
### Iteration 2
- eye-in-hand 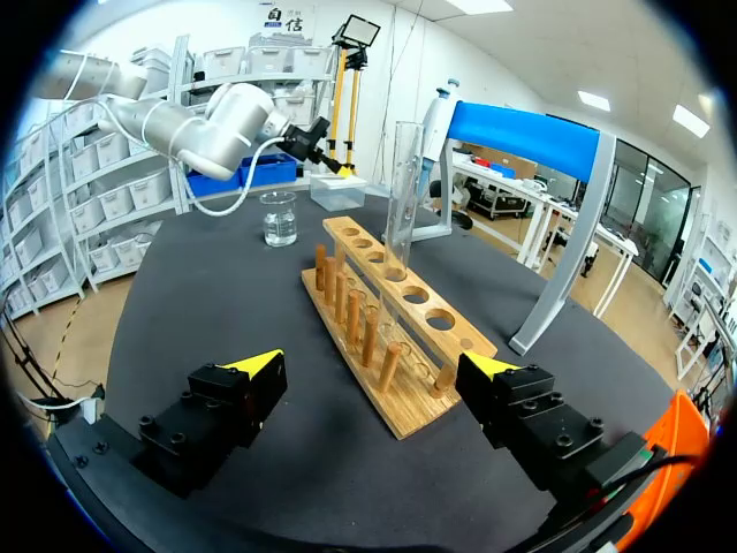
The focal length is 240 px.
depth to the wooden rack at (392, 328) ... 221 millimeters
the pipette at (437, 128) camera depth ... 303 millimeters

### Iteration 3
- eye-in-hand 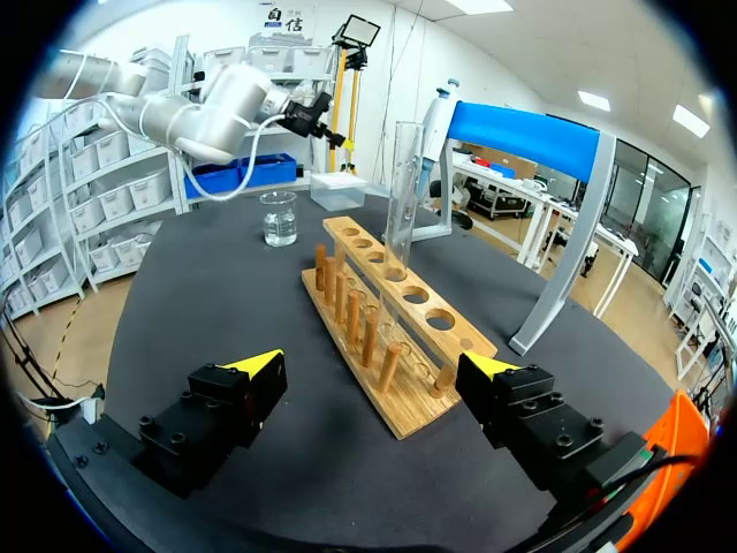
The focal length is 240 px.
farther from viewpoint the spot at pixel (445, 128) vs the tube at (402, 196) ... The spot at pixel (445, 128)
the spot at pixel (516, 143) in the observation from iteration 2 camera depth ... 234 millimeters
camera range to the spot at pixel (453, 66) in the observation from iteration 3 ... 2251 millimeters
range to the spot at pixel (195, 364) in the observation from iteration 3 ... 186 millimeters
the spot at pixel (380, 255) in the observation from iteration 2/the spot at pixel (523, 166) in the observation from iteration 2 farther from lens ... The spot at pixel (523, 166) in the observation from iteration 2
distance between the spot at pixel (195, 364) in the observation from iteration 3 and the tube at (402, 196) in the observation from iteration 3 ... 254 millimeters
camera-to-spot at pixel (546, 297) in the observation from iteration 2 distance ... 215 millimeters
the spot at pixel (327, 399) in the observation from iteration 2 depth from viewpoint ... 188 millimeters
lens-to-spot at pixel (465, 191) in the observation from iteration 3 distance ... 2931 millimeters
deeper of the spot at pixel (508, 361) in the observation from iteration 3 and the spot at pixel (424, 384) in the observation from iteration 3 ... The spot at pixel (508, 361) in the observation from iteration 3
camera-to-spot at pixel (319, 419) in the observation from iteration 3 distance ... 170 millimeters
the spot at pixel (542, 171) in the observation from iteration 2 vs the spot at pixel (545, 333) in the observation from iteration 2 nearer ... The spot at pixel (545, 333) in the observation from iteration 2
